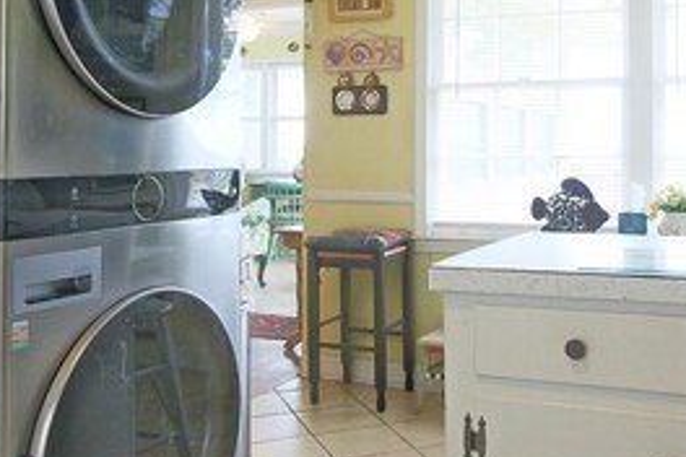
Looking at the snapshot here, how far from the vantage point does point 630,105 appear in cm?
366

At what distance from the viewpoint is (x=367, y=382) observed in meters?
4.25

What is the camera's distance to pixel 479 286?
150cm

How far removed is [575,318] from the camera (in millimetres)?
1424

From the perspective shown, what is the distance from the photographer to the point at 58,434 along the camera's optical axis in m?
1.48

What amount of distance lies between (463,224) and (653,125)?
1.07 m

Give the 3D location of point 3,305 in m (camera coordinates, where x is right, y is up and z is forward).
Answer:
(-0.55, -0.12, 1.39)

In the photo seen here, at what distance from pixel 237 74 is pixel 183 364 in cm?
67

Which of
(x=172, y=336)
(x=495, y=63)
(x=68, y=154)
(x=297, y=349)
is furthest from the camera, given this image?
(x=297, y=349)

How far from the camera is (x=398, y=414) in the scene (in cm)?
374

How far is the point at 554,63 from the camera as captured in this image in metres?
3.84

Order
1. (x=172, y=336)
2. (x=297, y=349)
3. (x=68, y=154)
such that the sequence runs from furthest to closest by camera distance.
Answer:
(x=297, y=349) > (x=172, y=336) > (x=68, y=154)

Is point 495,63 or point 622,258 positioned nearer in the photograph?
point 622,258

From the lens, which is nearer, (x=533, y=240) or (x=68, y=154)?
(x=68, y=154)

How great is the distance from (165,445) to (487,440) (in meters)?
0.68

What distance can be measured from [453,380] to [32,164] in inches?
33.8

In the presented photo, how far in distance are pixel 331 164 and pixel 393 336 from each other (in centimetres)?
97

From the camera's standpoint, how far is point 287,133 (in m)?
9.05

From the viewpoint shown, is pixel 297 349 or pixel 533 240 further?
pixel 297 349

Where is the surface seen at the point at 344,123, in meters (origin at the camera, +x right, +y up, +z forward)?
(0.02, 0.58, 4.26)

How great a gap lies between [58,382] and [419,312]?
2835mm

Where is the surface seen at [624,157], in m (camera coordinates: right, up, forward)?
(1.38, 0.35, 3.70)

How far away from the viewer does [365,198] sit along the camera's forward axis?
4242mm
